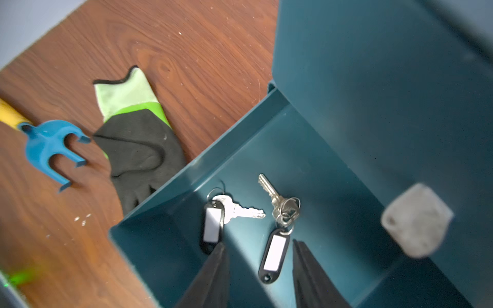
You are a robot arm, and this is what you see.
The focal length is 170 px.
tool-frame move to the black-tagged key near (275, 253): right: 22 millimeters, then down: 71 millimeters, then forward: 50 millimeters
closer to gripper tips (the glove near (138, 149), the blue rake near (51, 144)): the glove
